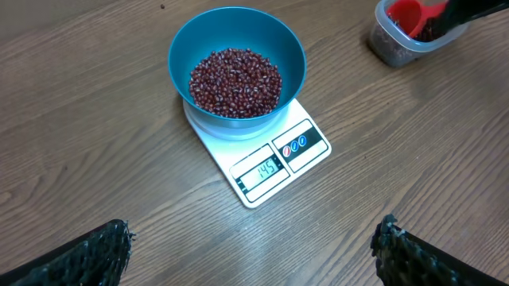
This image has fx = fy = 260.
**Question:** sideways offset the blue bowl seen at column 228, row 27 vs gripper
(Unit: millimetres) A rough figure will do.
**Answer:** left: 37

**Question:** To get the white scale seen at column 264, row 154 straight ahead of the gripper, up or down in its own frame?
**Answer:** down

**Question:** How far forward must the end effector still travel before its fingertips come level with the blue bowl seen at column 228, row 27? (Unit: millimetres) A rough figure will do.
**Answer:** 321

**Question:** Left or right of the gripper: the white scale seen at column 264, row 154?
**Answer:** right

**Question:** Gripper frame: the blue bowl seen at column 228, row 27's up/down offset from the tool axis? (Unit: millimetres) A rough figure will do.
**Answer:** up: 60

